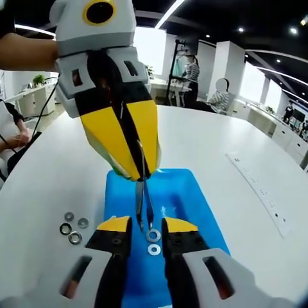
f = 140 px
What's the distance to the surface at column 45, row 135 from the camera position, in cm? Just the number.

32.7

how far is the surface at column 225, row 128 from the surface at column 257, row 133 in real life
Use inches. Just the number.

12.6

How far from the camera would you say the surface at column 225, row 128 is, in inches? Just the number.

22.2

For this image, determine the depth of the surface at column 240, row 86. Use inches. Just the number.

129.5

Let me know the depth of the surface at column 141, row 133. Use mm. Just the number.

80

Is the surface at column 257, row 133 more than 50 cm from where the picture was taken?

yes

